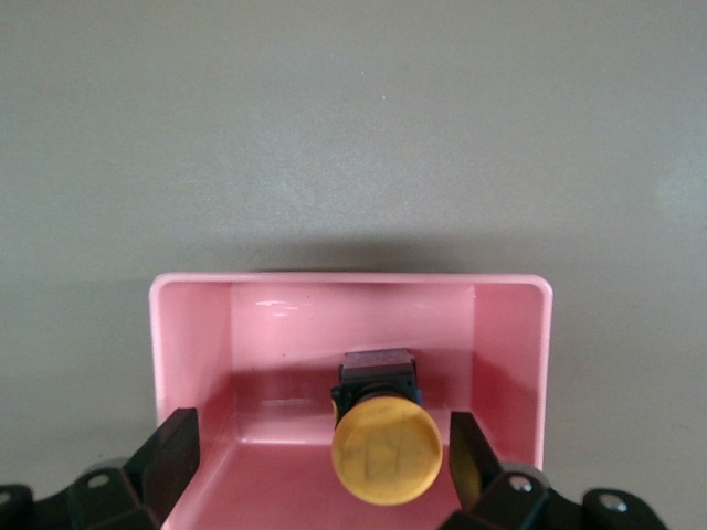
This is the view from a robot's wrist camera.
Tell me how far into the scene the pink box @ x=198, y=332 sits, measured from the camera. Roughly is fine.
184 millimetres
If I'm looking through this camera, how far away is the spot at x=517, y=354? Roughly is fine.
178 millimetres
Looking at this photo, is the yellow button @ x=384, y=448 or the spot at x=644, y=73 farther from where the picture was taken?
The spot at x=644, y=73
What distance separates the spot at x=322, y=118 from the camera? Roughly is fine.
218 millimetres
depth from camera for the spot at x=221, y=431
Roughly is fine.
213 millimetres
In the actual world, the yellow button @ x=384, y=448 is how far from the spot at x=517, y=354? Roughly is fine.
71 millimetres
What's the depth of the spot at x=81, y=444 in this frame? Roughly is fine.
233 millimetres
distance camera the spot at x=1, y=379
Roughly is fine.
229 millimetres
